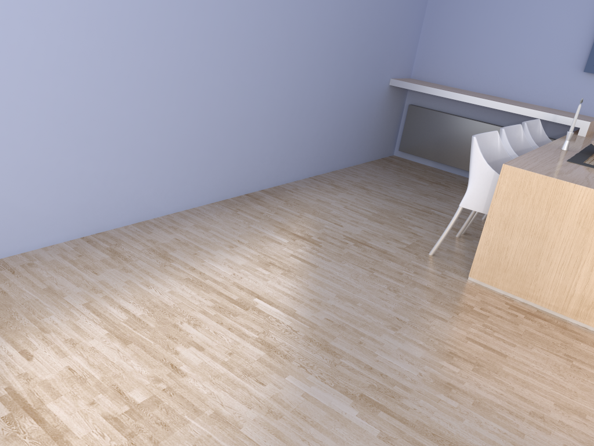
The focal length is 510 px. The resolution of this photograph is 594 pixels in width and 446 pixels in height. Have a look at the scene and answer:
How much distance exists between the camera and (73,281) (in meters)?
2.42

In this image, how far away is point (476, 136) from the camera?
322 centimetres

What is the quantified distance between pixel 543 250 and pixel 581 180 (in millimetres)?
408

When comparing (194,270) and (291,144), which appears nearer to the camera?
(194,270)

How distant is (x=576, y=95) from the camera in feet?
14.9

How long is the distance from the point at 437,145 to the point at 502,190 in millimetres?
2602

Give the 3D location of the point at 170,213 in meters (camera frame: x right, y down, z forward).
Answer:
(-0.81, -0.06, 3.32)

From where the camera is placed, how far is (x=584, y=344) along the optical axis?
2.57 meters

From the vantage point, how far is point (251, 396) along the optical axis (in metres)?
1.88

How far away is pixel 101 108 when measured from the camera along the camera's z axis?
2671 mm

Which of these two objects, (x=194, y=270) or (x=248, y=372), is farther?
(x=194, y=270)

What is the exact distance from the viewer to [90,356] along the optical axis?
196 centimetres

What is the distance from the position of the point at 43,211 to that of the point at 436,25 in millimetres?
4162

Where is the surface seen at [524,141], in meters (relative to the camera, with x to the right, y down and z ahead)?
(1.68, -0.60, 3.80)

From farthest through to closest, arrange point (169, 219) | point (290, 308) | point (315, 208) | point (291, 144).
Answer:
point (291, 144) > point (315, 208) > point (169, 219) > point (290, 308)

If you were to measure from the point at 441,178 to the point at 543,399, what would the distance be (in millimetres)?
3245

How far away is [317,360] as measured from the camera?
214 cm

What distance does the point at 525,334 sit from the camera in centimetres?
257

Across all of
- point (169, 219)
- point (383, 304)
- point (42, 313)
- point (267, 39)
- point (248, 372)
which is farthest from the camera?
point (267, 39)

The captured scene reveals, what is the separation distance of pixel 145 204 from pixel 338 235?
1.24m

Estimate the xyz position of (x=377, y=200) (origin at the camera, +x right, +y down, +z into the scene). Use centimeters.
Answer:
(66, -19, 420)

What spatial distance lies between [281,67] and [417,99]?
2.23m

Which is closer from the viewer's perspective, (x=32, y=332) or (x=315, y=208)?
(x=32, y=332)
